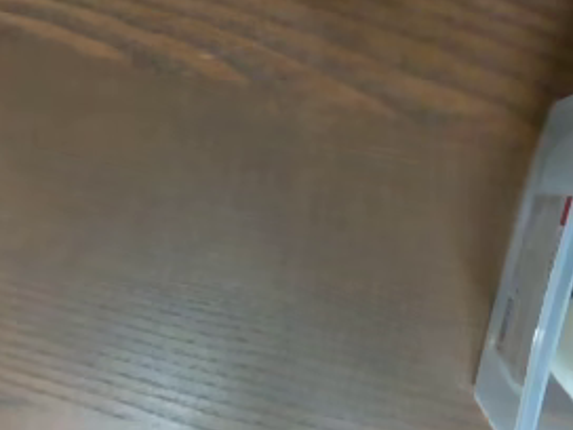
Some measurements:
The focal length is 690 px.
Query: How much distance separates the camera from the surface at (89, 116), in inches? Return JSON.
Result: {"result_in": 13.5}
Query: What's the distance from my viewpoint to the surface at (504, 5), in inches? Return JSON.
Result: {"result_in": 13.5}
Query: How far does the surface at (34, 68) lie from the point of view of this shot, in inches? Return JSON.
Result: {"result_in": 13.5}
